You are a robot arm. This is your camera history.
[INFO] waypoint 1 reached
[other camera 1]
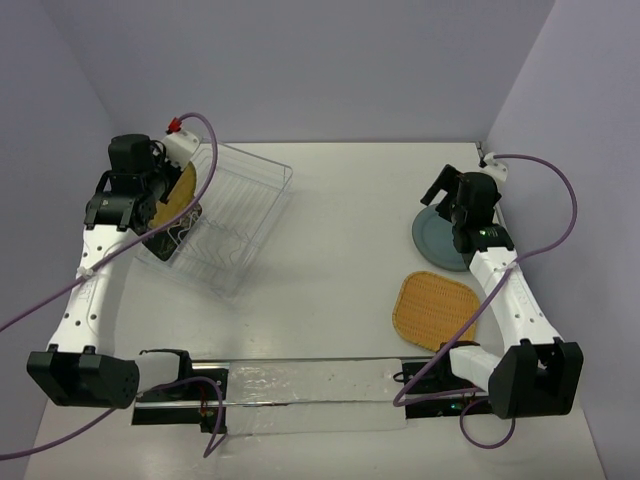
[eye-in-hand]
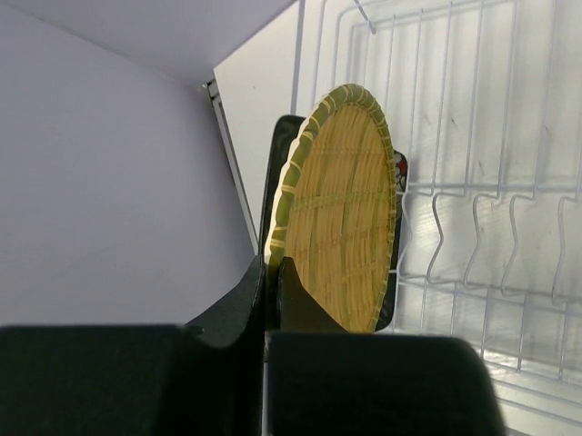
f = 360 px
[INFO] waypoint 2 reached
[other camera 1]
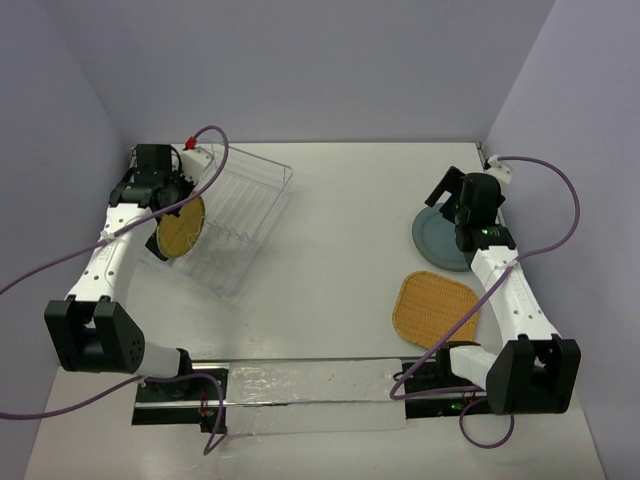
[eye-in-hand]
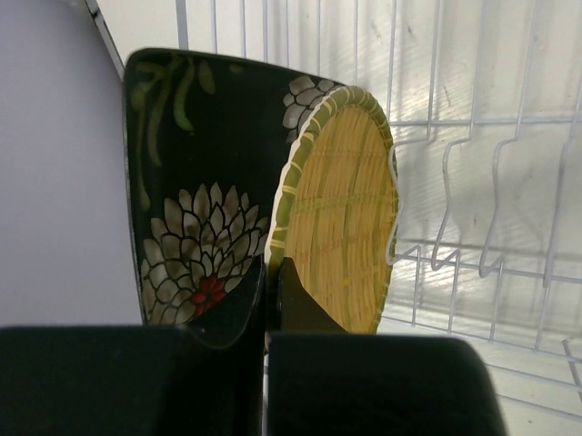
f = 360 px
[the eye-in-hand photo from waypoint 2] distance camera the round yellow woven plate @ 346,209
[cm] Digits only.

22.1

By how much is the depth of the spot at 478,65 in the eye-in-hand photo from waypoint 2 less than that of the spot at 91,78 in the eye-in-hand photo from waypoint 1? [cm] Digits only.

20.6

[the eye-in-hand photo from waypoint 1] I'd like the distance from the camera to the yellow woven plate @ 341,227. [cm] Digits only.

22.1

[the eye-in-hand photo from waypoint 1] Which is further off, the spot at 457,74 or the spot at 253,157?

spot at 253,157

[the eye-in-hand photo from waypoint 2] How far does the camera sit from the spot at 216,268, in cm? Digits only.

23.0

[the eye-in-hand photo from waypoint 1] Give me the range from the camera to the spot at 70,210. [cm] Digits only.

38.2

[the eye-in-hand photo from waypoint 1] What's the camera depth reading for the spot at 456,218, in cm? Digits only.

37.8

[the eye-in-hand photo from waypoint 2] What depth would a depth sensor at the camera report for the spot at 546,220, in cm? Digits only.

26.5

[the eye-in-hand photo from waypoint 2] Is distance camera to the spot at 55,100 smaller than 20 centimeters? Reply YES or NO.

NO.

